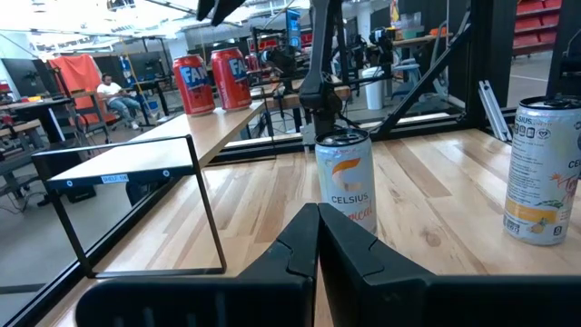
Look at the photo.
How far is the silver canned beverage at (343, 145) from me, looking through this camera? (Unit: cm)
Answer:
27.9
The gripper must shift which way to line up with the silver canned beverage at (343, 145), left or right?
Answer:
right
